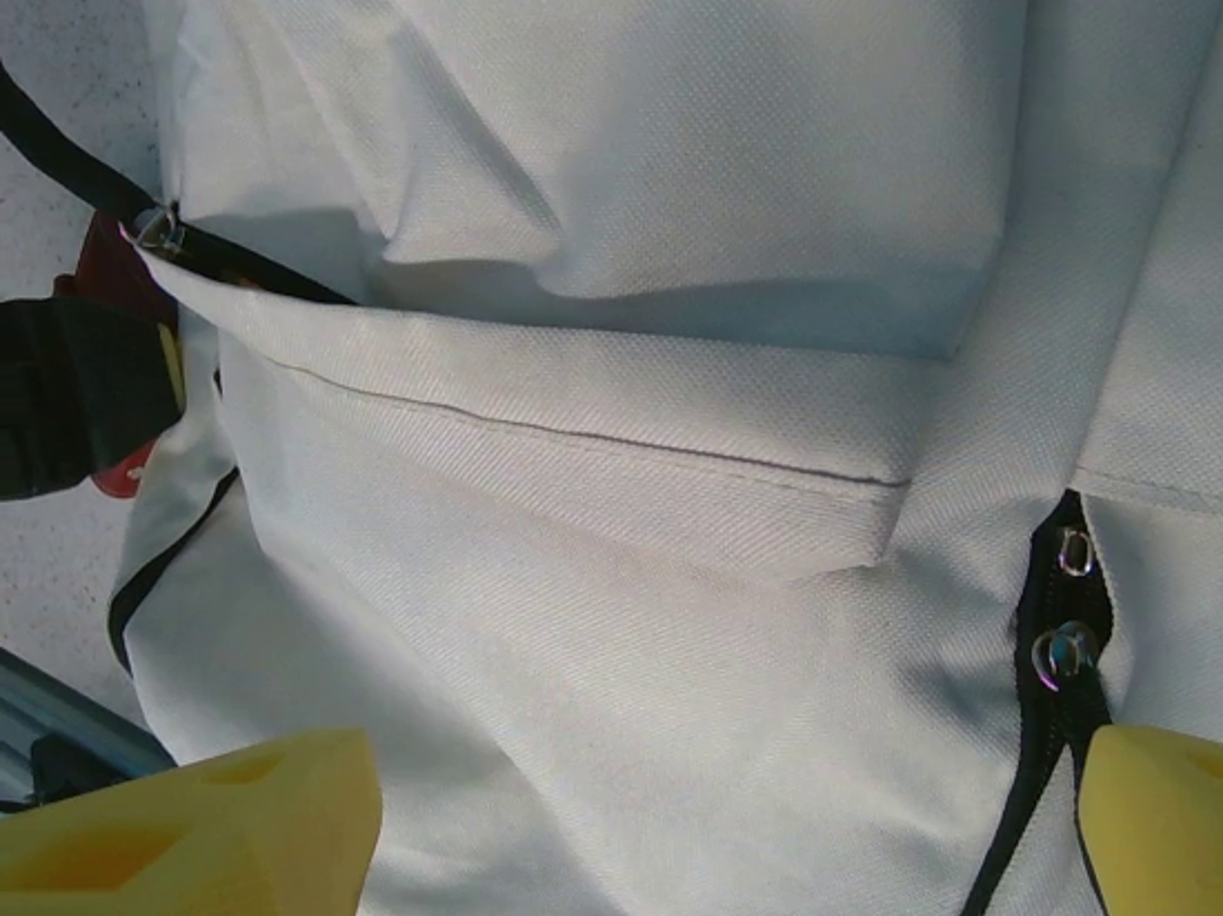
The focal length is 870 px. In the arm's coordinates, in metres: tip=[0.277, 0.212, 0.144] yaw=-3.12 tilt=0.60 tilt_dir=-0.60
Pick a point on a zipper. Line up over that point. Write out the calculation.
Zipper: pixel (1064, 605)
Spot straight below the gripper: (926, 591)
Gap right in the image ~ 0.021 m
Gap up in the image ~ -0.005 m
Image right, in the arm's axes = (cos(yaw), sin(yaw)) = (cos(-3.12), sin(-3.12)) = (-1.000, -0.022)
Image up, in the arm's axes = (-sin(yaw), cos(yaw)) = (0.022, -1.000)
Move = gap right * image right + gap up * image up = 0.021 * (-1.000, -0.022) + (-0.005) * (0.022, -1.000) = (-0.021, 0.005) m
New position = tip + move = (0.277, 0.212) + (-0.021, 0.005) = (0.256, 0.217) m
Distance to move = sqrt((-0.021)**2 + 0.005**2) = 0.022 m
Lined up before moving (within 0.02 m)? 0.022 >= 0.02, so no
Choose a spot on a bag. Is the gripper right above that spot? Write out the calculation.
Bag: pixel (877, 327)
Spot straight below the gripper: (926, 591)
Gap right in the image ~ -0.004 m
Gap up in the image ~ 0.047 m
Image right, in the arm's axes = (cos(yaw), sin(yaw)) = (cos(-3.12), sin(-3.12)) = (-1.000, -0.022)
Image up, in the arm's axes = (-sin(yaw), cos(yaw)) = (0.022, -1.000)
Move = gap right * image right + gap up * image up = -0.004 * (-1.000, -0.022) + 0.047 * (0.022, -1.000) = (0.005, -0.047) m
New position = tip + move = (0.277, 0.212) + (0.005, -0.047) = (0.282, 0.165) m
Distance to move = sqrt(0.005**2 + (-0.047)**2) = 0.047 m
Lined up (within 0.02 m)? 0.047 >= 0.02, so no
